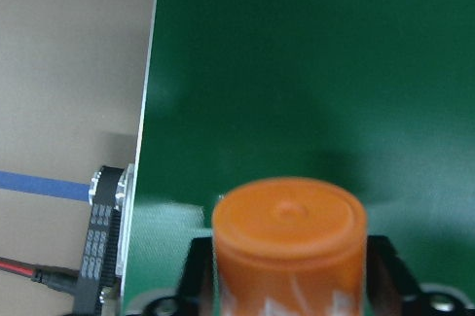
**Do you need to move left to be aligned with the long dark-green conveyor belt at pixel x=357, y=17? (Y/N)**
N

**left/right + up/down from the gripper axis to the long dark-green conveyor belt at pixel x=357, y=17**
right by 2.6 cm / up by 8.7 cm

